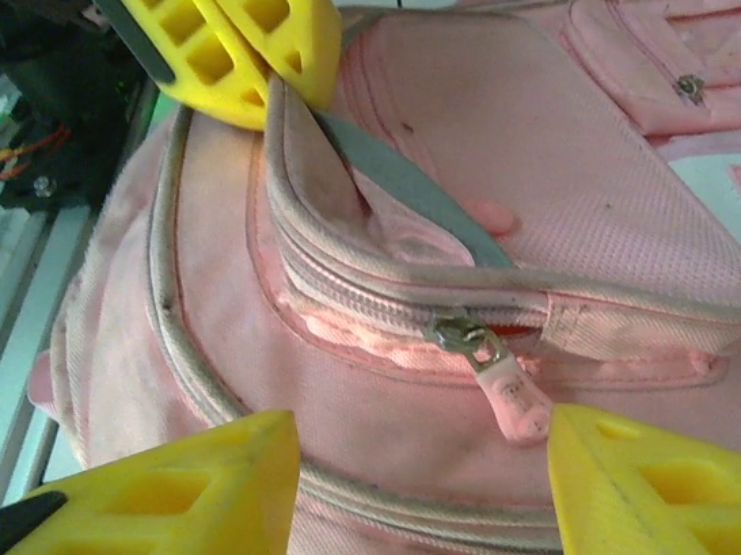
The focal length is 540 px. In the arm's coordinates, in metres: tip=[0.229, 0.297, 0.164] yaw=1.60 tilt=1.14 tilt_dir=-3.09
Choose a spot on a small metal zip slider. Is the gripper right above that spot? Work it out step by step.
Small metal zip slider: at (521, 407)
Where the gripper would land: (428, 483)
Gap right in the picture ≈ 0.021 m
Gap up in the picture ≈ 0.013 m
Picture right, in the arm's axes = (cos(yaw), sin(yaw)) = (cos(1.60), sin(1.60)) = (-0.029, 1.000)
Picture up, in the arm's axes = (-sin(yaw), cos(yaw)) = (-1.000, -0.029)
Move = gap right × picture right + gap up × picture up = 0.021 × (-0.029, 1.000) + 0.013 × (-1.000, -0.029) = (-0.014, 0.021) m
Target = tip + move = (0.229, 0.297) + (-0.014, 0.021) = (0.215, 0.318) m
Length of the move = √((-0.014)² + 0.021²) = 0.025 m
Lined up (within 0.02 m)? 0.025 ≥ 0.02, so no
